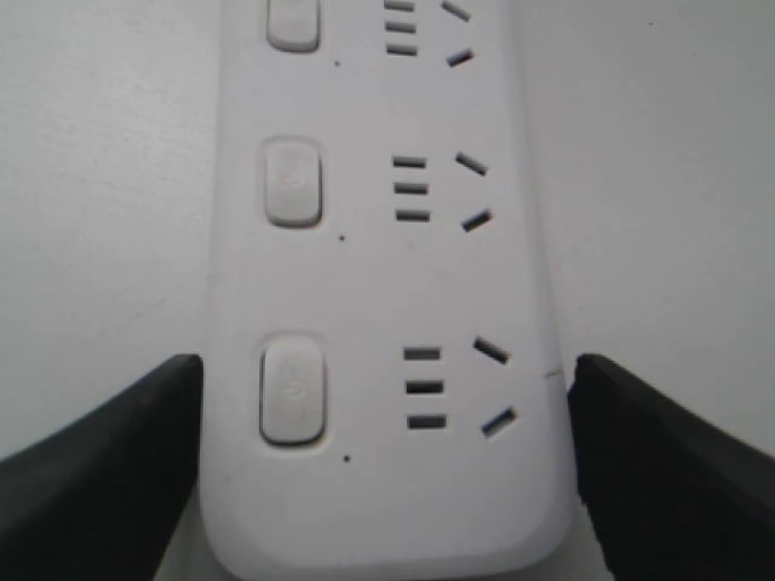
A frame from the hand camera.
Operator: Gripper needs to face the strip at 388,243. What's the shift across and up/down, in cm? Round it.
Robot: left 0, up 3
